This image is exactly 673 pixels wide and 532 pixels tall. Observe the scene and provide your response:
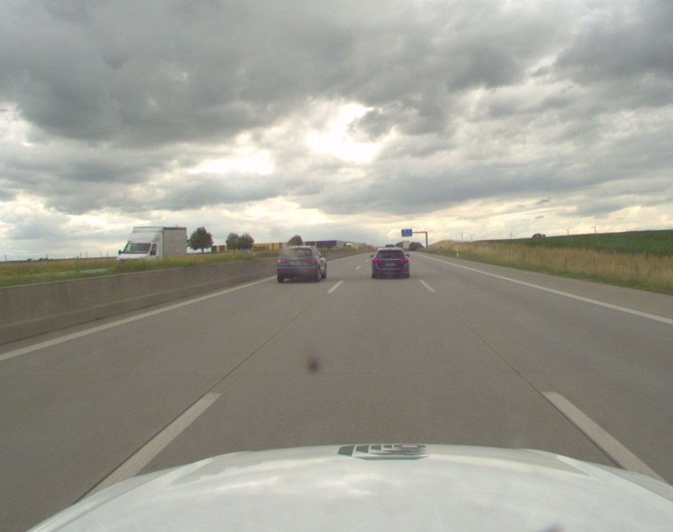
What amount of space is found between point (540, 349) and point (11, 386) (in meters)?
6.69

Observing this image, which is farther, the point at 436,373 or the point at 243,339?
the point at 243,339

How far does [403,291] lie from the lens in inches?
698

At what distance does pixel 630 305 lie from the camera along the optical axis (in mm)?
12378

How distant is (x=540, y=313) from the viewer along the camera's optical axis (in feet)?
37.2

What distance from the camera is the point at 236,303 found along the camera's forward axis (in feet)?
49.6

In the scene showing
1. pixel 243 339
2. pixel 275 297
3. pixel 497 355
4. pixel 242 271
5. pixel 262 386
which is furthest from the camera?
pixel 242 271

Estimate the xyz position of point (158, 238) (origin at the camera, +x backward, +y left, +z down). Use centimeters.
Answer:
(-3888, 1243, -199)

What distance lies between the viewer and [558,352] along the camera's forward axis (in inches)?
288

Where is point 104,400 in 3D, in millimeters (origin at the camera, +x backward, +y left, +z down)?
(-5633, 2297, 1317)

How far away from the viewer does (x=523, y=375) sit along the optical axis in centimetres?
608

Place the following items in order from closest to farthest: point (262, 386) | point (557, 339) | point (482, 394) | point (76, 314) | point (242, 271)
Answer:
point (482, 394), point (262, 386), point (557, 339), point (76, 314), point (242, 271)

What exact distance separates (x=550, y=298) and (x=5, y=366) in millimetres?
12376

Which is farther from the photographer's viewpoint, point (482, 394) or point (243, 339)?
point (243, 339)

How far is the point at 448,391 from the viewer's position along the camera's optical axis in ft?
18.2

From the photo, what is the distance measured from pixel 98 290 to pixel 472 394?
32.0 feet

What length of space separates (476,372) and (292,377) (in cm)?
214

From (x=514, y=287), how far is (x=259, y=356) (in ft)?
43.3

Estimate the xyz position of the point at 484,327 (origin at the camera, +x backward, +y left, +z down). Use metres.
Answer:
(-9.66, -2.73, 1.10)

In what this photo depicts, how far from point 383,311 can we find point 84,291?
6455mm

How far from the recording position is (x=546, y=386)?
562 cm

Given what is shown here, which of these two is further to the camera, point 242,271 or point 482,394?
point 242,271

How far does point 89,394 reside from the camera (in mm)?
5947
